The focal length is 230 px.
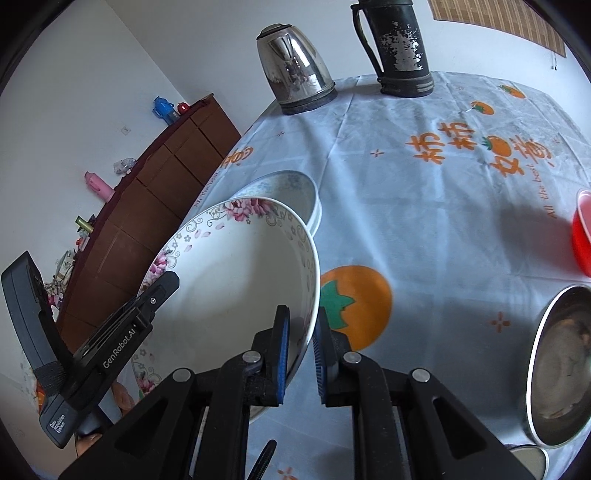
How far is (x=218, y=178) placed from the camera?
0.460 m

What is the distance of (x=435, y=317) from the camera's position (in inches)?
6.71

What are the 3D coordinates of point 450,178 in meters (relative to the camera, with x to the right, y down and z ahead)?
(0.195, -0.096, 0.230)

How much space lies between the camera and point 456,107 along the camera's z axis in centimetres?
29.5

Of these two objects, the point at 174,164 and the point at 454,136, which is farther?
the point at 174,164

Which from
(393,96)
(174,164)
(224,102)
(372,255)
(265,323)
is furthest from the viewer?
(224,102)

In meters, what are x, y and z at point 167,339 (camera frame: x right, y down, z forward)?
(-0.106, 0.070, 0.154)

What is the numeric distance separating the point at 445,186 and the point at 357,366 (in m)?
0.259

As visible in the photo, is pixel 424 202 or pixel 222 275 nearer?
pixel 222 275

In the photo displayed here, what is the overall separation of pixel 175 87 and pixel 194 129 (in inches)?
31.81

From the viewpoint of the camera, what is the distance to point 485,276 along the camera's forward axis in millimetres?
163

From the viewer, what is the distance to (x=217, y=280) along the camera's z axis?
0.575 feet

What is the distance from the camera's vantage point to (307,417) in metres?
0.168

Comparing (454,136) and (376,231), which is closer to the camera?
(376,231)

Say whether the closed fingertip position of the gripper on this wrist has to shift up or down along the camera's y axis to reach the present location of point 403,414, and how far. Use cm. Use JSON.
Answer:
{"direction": "down", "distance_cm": 1.7}

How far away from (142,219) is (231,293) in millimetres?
1861

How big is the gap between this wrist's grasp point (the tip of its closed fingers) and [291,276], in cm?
2.6

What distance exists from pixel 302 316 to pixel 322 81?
56.2 centimetres

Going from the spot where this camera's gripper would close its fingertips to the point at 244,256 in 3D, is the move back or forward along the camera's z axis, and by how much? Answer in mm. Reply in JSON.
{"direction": "forward", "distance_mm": 45}

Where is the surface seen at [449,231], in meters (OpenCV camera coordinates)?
(0.161, -0.024, 0.202)

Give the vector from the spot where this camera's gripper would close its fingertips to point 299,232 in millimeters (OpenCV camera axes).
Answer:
(0, -49, 6)

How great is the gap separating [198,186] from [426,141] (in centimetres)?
211.4

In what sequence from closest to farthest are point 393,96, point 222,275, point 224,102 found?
point 222,275 → point 393,96 → point 224,102

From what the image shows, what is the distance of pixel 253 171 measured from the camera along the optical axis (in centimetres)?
41.1

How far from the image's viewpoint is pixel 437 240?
0.668 feet

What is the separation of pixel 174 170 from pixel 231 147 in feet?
2.500

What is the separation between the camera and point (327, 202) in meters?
0.290
